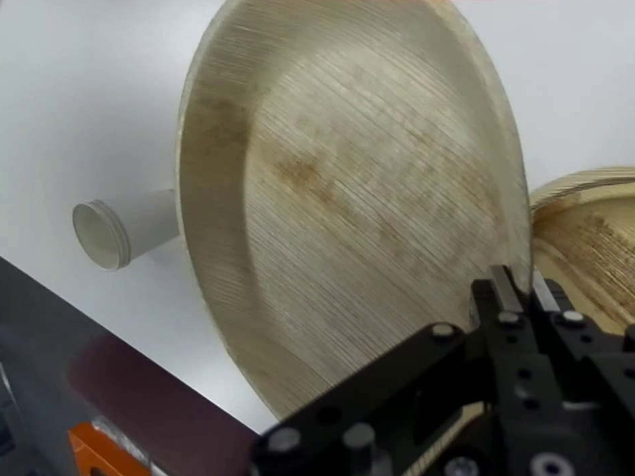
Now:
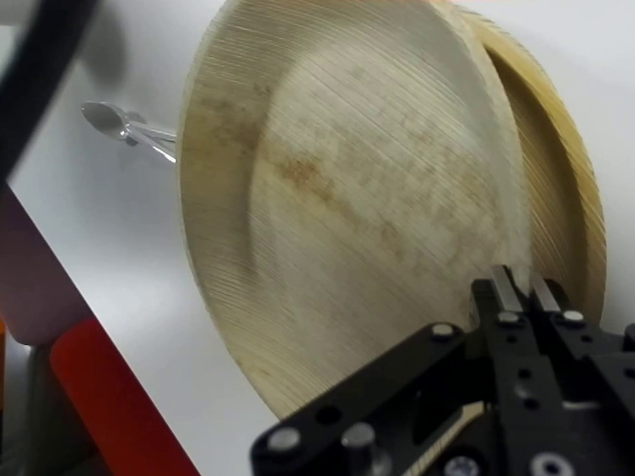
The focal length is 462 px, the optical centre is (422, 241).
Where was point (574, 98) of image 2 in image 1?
out of view
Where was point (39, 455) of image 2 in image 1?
out of view
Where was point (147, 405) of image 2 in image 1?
out of view
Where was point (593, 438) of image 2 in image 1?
on the gripper
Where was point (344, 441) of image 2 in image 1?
on the gripper
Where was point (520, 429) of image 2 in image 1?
on the gripper
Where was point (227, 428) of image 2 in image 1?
out of view
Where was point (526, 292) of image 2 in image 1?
on the gripper
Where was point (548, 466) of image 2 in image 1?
on the gripper
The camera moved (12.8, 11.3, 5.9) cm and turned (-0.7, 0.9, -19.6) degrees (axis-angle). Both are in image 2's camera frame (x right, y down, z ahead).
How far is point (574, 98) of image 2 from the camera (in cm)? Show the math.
Same point in image 1: out of view, so can't triangulate
Estimated depth ≈ 22.0 cm
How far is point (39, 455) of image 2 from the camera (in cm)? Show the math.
Same point in image 1: out of view, so can't triangulate
Estimated depth ≈ 117.7 cm
